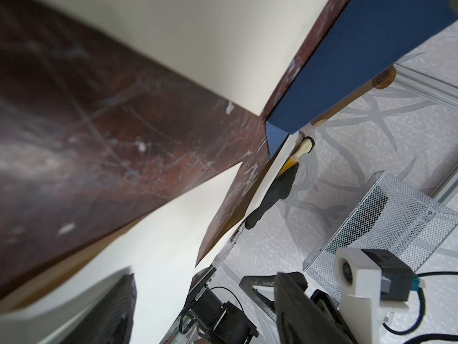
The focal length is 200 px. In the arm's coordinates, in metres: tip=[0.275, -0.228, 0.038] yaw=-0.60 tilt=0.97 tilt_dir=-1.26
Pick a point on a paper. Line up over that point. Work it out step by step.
Paper: at (154, 251)
Where the gripper would land: (162, 240)
Error right in the image ≈ -0.006 m
Error up in the image ≈ -0.003 m
Image right, in the arm's axes = (cos(yaw), sin(yaw)) = (cos(-0.60), sin(-0.60)) = (0.825, -0.565)
Image up, in the arm's axes = (-sin(yaw), cos(yaw)) = (0.565, 0.825)
Move = error right * image right + error up * image up = -0.006 * (0.825, -0.565) + (-0.003) * (0.565, 0.825) = (-0.007, 0.001) m
New position = tip + move = (0.275, -0.228) + (-0.007, 0.001) = (0.268, -0.227) m
Length of the move = sqrt((-0.007)^2 + 0.001^2) = 0.007 m
Lined up before moving (within 0.02 m)? 0.007 < 0.02, so yes
